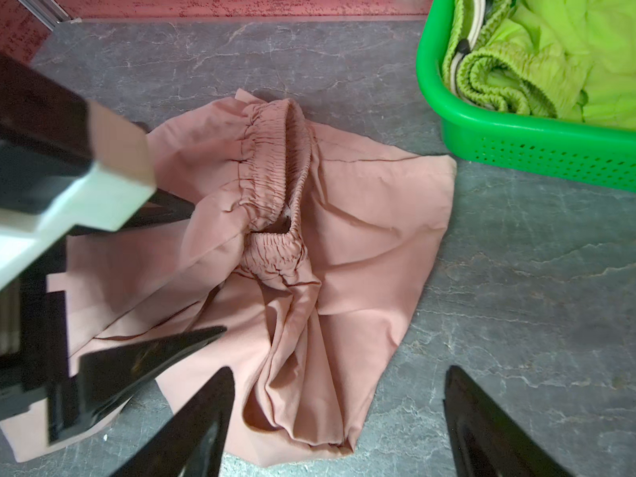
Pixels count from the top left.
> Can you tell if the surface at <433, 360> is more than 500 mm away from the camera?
no
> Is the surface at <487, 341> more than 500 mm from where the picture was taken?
no
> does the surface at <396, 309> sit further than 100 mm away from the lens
yes
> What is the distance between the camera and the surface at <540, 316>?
215 mm
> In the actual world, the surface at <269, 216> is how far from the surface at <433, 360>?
183 mm
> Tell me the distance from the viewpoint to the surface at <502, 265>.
234 mm
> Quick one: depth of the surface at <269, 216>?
232 mm
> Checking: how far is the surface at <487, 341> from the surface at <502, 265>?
65 mm
